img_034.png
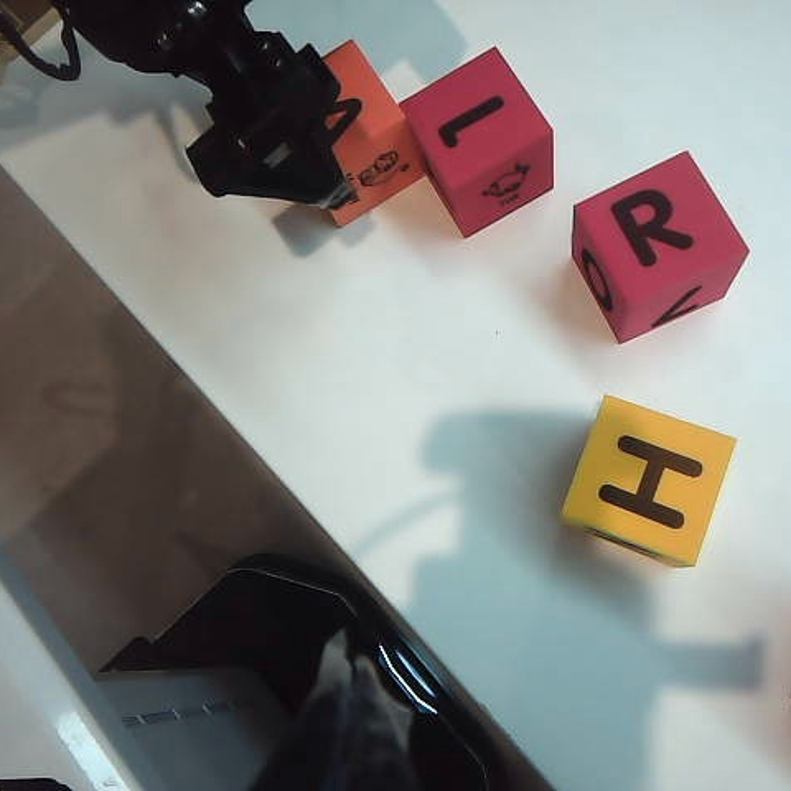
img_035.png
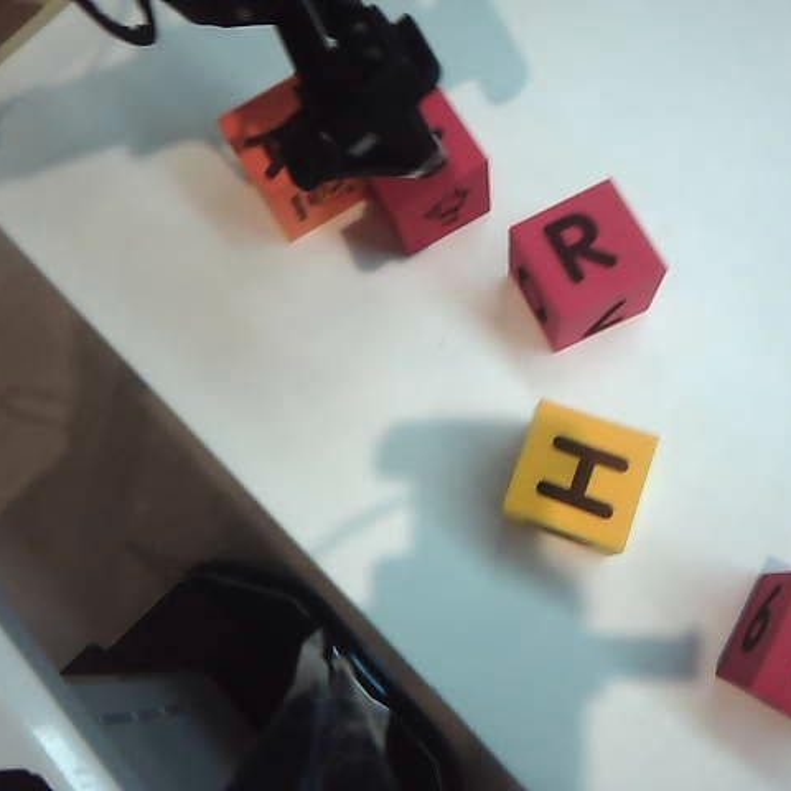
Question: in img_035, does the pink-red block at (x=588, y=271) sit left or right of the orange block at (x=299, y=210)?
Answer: Right.

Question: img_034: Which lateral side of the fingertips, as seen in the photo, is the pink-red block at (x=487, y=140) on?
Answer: Right.

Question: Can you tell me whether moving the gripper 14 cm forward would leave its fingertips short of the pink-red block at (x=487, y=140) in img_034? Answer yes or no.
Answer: Yes.

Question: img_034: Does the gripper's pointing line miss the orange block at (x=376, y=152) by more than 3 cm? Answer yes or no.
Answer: No.

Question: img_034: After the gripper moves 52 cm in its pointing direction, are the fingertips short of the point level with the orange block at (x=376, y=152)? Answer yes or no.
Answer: No.

